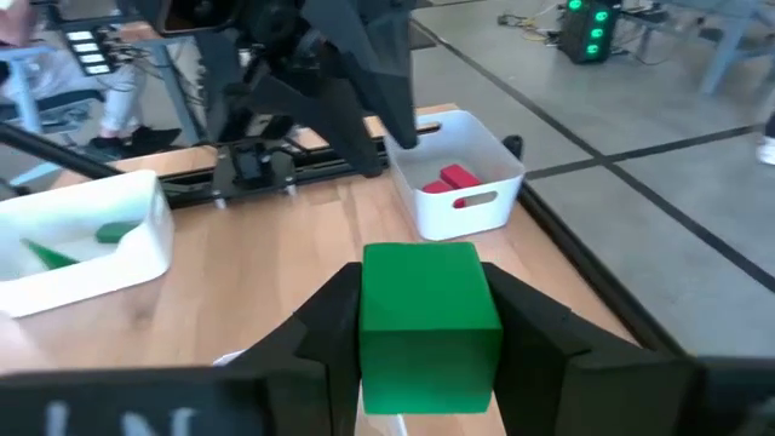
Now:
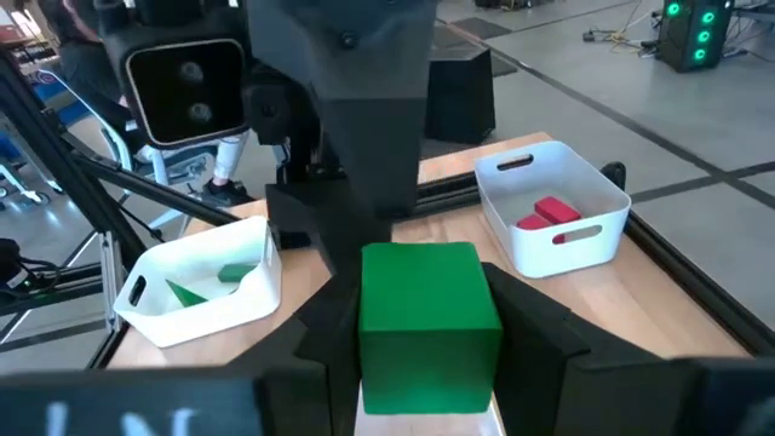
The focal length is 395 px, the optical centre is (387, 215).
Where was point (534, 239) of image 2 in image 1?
[437, 202]
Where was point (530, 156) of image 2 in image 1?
[439, 124]
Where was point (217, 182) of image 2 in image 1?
[105, 134]
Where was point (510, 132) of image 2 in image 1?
[425, 102]
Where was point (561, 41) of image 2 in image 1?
[477, 21]
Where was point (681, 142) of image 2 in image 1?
[572, 127]
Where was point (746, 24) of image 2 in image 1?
[630, 27]
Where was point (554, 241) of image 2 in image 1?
[454, 205]
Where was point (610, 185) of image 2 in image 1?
[508, 155]
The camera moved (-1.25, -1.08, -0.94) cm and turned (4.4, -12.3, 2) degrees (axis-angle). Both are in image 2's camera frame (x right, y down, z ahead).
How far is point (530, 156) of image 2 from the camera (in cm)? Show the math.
In image 1: (439, 124)
Lens distortion: small
Without the rotation = (439, 124) rotated by (-4.4, 12.3, -2) degrees = (525, 148)
Shift in y = 148 - 156 = -8 px, too small to triangulate
Depth by eye ≈ 60.1 cm
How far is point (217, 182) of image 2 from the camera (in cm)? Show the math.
In image 1: (105, 134)
Lens distortion: small
Without the rotation = (105, 134) rotated by (-4.4, 12.3, -2) degrees = (218, 180)
Shift in y = 180 - 182 = -2 px, too small to triangulate
Depth by eye ≈ 238.3 cm
